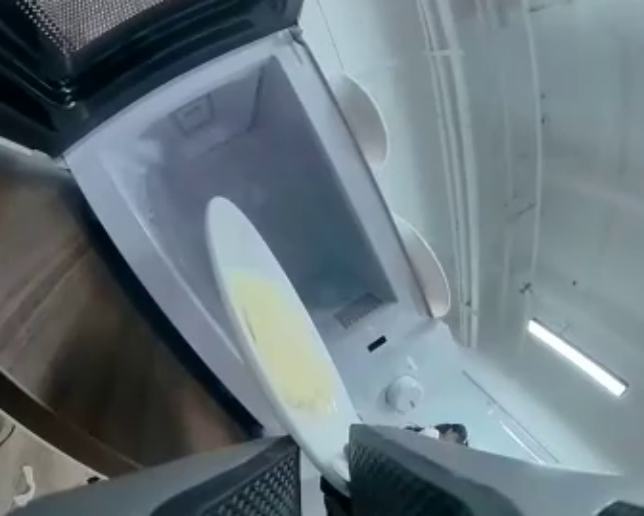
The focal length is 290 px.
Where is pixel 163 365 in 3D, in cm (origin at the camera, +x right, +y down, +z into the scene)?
(-13.8, 9.1, 22.4)

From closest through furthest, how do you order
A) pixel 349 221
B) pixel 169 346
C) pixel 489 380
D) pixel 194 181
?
pixel 169 346 → pixel 349 221 → pixel 194 181 → pixel 489 380

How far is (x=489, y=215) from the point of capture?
2.906 m

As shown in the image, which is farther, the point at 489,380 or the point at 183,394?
the point at 489,380

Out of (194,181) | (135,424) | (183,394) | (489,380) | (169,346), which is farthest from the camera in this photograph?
(489,380)

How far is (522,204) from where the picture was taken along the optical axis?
8.815 feet

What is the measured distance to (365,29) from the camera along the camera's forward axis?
79.50 inches

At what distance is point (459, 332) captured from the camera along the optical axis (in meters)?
3.888

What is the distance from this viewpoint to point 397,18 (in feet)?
6.725

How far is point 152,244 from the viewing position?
23.0cm

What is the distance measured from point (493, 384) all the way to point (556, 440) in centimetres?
109.3

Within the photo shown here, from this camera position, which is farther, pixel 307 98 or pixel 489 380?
pixel 489 380

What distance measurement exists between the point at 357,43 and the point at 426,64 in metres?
0.723

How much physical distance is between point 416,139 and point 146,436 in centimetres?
297.7

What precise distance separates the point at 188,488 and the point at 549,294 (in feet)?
14.175

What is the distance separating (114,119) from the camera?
0.200 m

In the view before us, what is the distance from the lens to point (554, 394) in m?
2.908

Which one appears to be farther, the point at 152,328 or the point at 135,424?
the point at 152,328

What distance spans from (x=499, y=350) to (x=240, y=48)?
4562 millimetres

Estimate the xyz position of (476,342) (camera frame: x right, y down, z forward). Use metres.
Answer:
(2.254, 1.210, 3.786)

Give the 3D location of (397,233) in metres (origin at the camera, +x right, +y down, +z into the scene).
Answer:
(0.077, -0.026, 0.288)

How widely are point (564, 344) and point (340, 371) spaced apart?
3277 millimetres

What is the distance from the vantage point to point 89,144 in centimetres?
20.0
